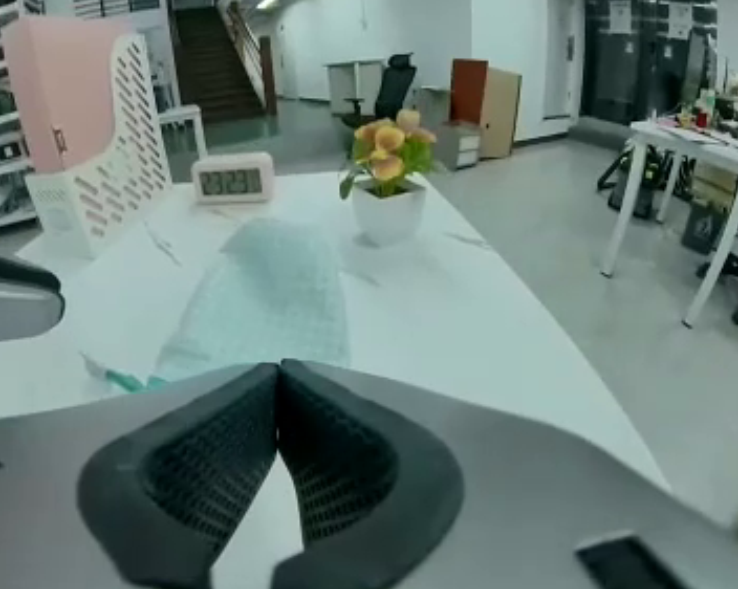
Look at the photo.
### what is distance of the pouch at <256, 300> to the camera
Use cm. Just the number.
24.9

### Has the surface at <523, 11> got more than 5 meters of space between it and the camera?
No.

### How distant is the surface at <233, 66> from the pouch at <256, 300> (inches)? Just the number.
202.3

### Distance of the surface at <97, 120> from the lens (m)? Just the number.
0.278

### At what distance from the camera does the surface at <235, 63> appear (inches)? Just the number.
143.0

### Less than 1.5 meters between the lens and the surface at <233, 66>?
No.

